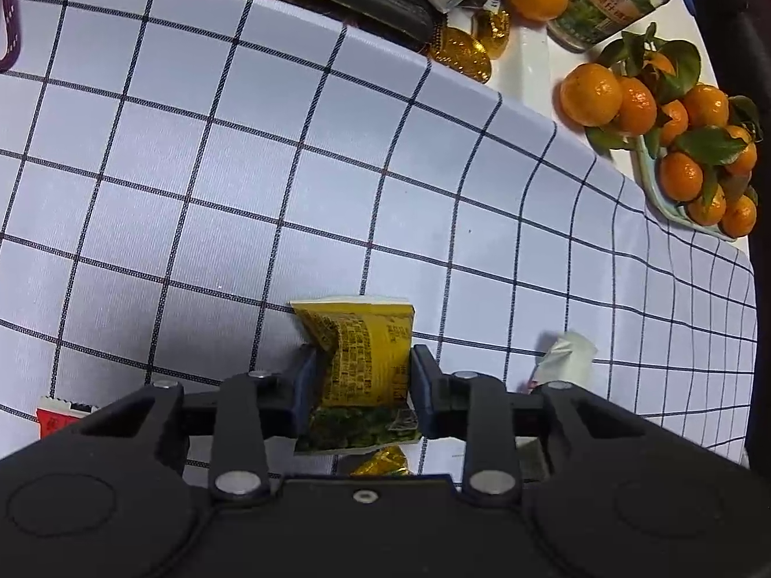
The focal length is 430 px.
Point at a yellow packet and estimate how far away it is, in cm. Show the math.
Location: (364, 332)
Endpoints: (351, 296), (353, 405)
Span in pixels = sqrt((353 - 351)^2 + (405 - 296)^2) = 109 px
Real span ≈ 4.0 cm
Distance from the camera = focal length * real span / span in pixels = 430 * 4.0 / 109 = 15.8 cm
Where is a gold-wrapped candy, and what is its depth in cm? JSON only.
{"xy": [489, 27], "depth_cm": 22.5}
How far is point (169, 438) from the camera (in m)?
0.07
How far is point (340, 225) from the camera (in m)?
0.19
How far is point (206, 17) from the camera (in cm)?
14.7
